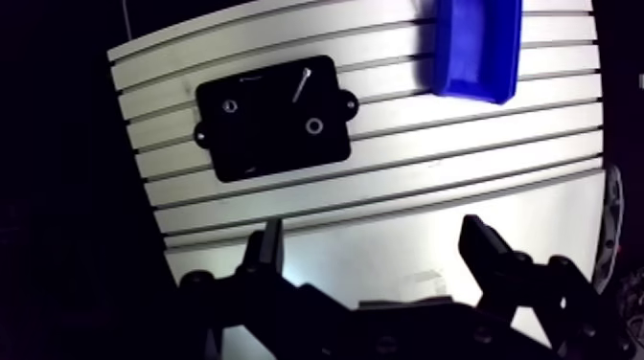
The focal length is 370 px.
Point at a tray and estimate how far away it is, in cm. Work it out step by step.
Location: (267, 153)
Endpoints: (194, 134), (358, 102)
Size in pixels = sqrt((358 - 194)^2 + (134 - 102)^2) = 167 px
Real size ≈ 24.2 cm
Depth = focal length * real size / size in pixels = 370 * 24.2 / 167 = 53.6 cm
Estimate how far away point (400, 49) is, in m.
0.479
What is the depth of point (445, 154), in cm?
52.9
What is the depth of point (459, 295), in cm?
58.6
